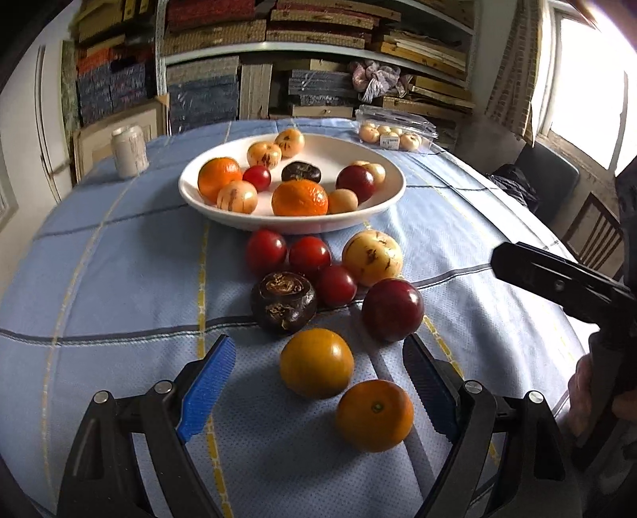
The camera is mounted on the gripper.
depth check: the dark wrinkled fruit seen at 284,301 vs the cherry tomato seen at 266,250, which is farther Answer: Between the dark wrinkled fruit seen at 284,301 and the cherry tomato seen at 266,250, the more distant from the lens is the cherry tomato.
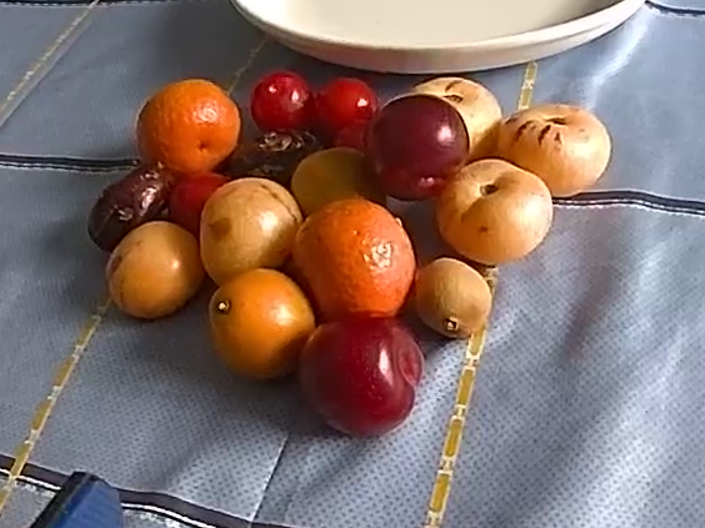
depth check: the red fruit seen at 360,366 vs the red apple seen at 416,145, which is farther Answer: Between the red fruit seen at 360,366 and the red apple seen at 416,145, the more distant from the lens is the red apple.
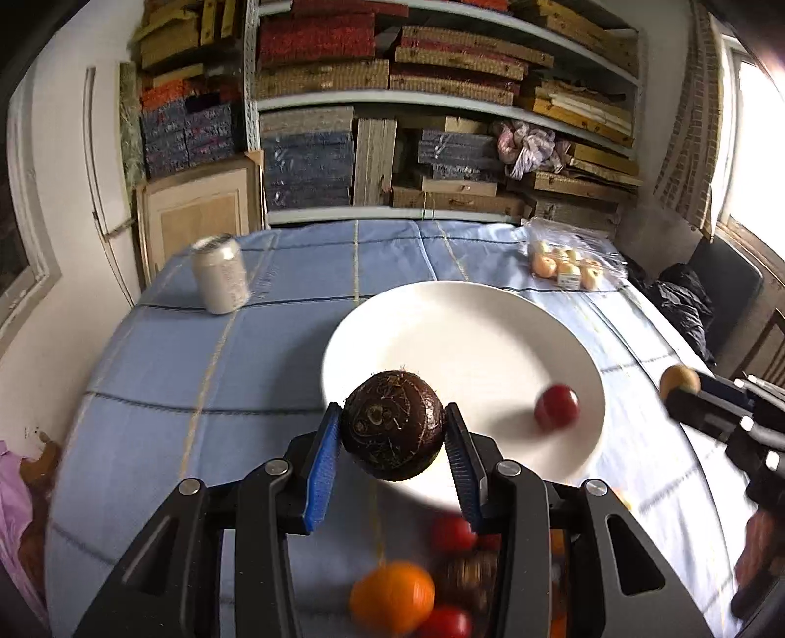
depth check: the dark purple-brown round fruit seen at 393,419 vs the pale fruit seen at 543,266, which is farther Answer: Between the dark purple-brown round fruit seen at 393,419 and the pale fruit seen at 543,266, the more distant from the lens is the pale fruit.
